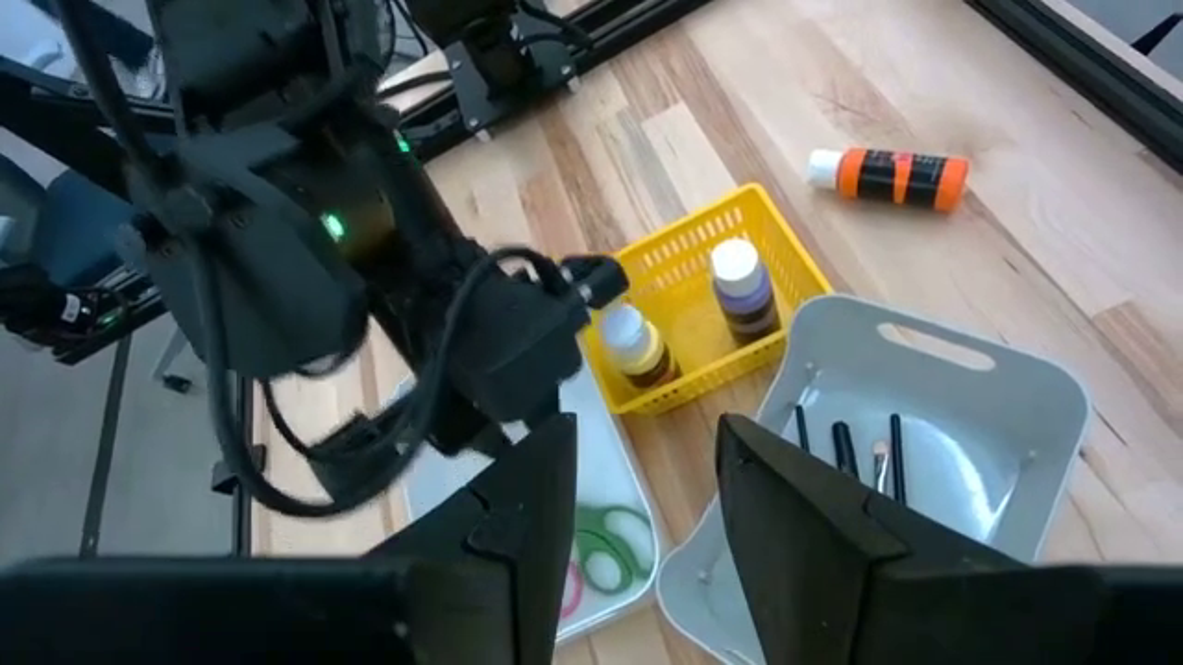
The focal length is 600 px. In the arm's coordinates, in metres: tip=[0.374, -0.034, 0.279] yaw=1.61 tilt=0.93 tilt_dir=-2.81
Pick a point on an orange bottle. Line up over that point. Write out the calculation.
Orange bottle: pixel (906, 178)
Going straight down, the gripper lands at: (793, 600)
Offset right in the picture: about 0.117 m
Offset up in the picture: about 0.252 m
Picture right, in the arm's axes = (cos(yaw), sin(yaw)) = (cos(1.61), sin(1.61)) = (-0.039, 0.999)
Picture up, in the arm's axes = (-sin(yaw), cos(yaw)) = (-0.999, -0.039)
Move = offset right * picture right + offset up * picture up = 0.117 * (-0.039, 0.999) + 0.252 * (-0.999, -0.039) = (-0.256, 0.107) m
New position = tip + move = (0.374, -0.034) + (-0.256, 0.107) = (0.118, 0.073) m
Length of the move = sqrt((-0.256)^2 + 0.107^2) = 0.277 m
Already lined up (within 0.02 m)? 0.277 >= 0.02, so no
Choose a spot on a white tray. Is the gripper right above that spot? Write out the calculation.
White tray: pixel (610, 483)
Going straight down, the gripper lands at: (793, 600)
Offset right in the picture: about -0.108 m
Offset up in the picture: about 0.078 m
Picture right, in the arm's axes = (cos(yaw), sin(yaw)) = (cos(1.61), sin(1.61)) = (-0.039, 0.999)
Picture up, in the arm's axes = (-sin(yaw), cos(yaw)) = (-0.999, -0.039)
Move = offset right * picture right + offset up * picture up = -0.108 * (-0.039, 0.999) + 0.078 * (-0.999, -0.039) = (-0.074, -0.111) m
New position = tip + move = (0.374, -0.034) + (-0.074, -0.111) = (0.300, -0.145) m
Length of the move = sqrt((-0.074)^2 + (-0.111)^2) = 0.133 m
Lined up (within 0.02 m)? 0.133 >= 0.02, so no
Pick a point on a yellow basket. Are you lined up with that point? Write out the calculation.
Yellow basket: pixel (668, 259)
Going straight down, the gripper lands at: (793, 600)
Offset right in the picture: about -0.049 m
Offset up in the picture: about 0.227 m
Picture right, in the arm's axes = (cos(yaw), sin(yaw)) = (cos(1.61), sin(1.61)) = (-0.039, 0.999)
Picture up, in the arm's axes = (-sin(yaw), cos(yaw)) = (-0.999, -0.039)
Move = offset right * picture right + offset up * picture up = -0.049 * (-0.039, 0.999) + 0.227 * (-0.999, -0.039) = (-0.225, -0.058) m
New position = tip + move = (0.374, -0.034) + (-0.225, -0.058) = (0.149, -0.092) m
Length of the move = sqrt((-0.225)^2 + (-0.058)^2) = 0.232 m
Lined up (within 0.02 m)? 0.232 >= 0.02, so no
